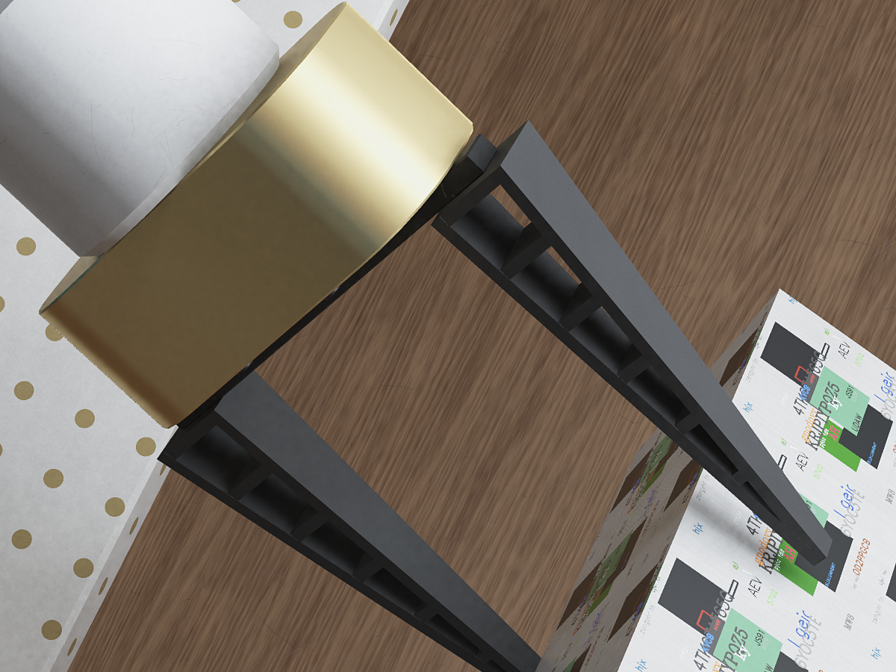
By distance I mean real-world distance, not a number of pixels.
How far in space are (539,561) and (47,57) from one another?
1177 millimetres

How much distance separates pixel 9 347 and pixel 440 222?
255 mm

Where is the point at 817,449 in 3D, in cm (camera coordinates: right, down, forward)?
(9.3, 2.9, 72.4)

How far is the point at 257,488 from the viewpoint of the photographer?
2.376ft

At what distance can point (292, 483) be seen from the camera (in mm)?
709

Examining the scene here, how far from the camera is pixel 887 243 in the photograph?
185.2cm

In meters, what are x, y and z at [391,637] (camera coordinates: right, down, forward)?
(-0.035, 0.186, 1.771)

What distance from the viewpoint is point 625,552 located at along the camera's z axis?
0.720 m

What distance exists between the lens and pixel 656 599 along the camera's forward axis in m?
0.656

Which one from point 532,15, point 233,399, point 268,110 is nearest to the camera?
point 268,110

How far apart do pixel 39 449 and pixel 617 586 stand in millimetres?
230

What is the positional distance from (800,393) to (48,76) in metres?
0.216

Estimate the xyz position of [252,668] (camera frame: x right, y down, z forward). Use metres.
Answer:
(-0.120, 0.204, 1.764)

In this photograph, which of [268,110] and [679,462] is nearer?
[268,110]

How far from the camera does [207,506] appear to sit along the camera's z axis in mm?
1793

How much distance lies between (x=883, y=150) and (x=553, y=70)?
22.1 cm

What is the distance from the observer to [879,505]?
0.722 m

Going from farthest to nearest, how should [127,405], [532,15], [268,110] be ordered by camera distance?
[532,15], [127,405], [268,110]

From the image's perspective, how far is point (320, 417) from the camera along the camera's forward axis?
181.1 centimetres

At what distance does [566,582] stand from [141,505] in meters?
0.937

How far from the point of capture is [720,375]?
2.492ft

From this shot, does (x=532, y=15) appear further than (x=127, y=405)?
Yes
